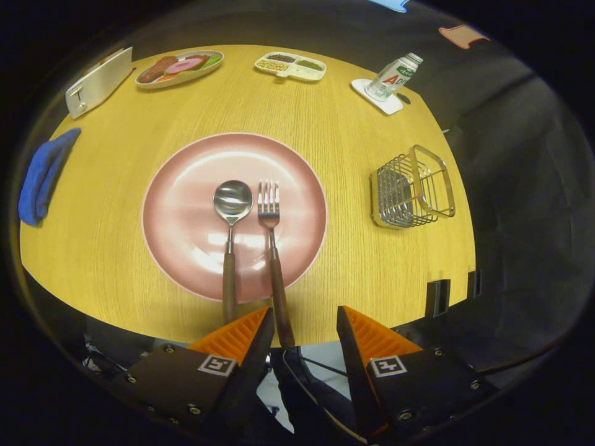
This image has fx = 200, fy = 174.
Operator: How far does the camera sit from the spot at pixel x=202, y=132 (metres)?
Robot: 0.249 m.
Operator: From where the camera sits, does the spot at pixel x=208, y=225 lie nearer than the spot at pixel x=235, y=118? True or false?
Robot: True.
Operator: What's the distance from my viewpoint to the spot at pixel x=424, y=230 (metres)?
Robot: 0.325 m.
